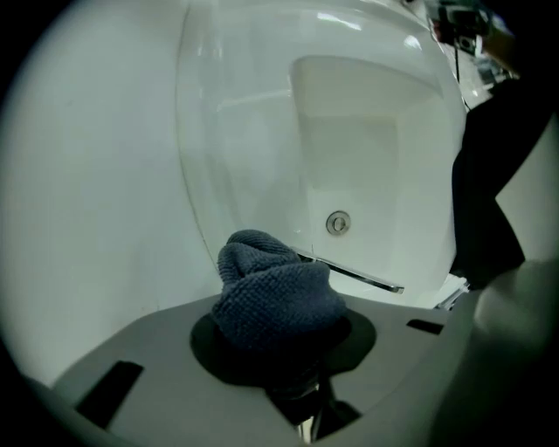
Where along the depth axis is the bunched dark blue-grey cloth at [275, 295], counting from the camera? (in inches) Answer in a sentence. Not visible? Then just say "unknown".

In this image, the depth of the bunched dark blue-grey cloth at [275, 295] is roughly 2.4 in.

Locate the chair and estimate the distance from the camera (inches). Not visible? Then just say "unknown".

unknown

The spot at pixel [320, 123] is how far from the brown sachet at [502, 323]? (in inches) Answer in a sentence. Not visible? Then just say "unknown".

unknown

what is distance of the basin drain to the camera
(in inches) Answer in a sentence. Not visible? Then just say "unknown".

From where the picture was taken, the basin drain is about 12.2 in away.

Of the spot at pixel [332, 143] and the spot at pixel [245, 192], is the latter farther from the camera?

no

